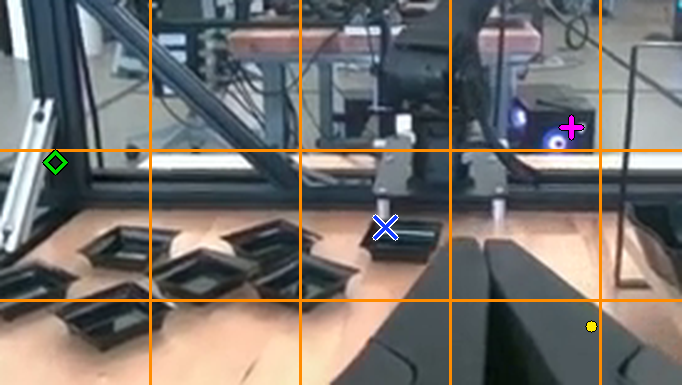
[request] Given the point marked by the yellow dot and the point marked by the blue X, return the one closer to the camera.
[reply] The point marked by the yellow dot
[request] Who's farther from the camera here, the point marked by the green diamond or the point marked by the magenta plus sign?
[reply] The point marked by the magenta plus sign
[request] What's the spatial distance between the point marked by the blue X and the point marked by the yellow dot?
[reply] Roughly 0.59 meters
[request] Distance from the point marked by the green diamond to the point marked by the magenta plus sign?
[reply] Roughly 1.90 meters
